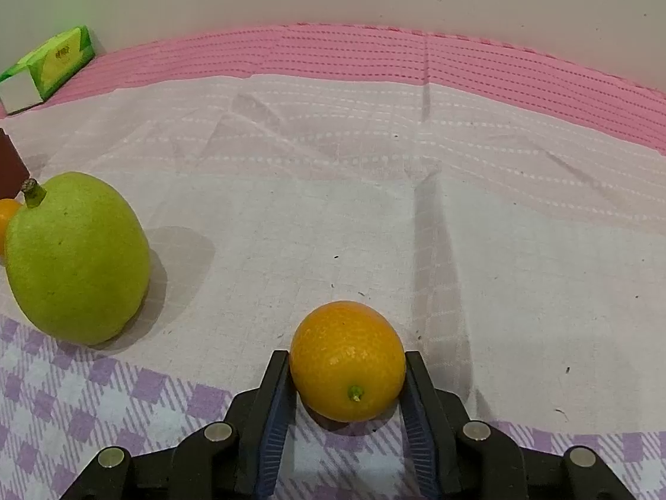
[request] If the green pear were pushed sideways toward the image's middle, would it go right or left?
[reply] right
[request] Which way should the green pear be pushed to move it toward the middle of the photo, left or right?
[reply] right
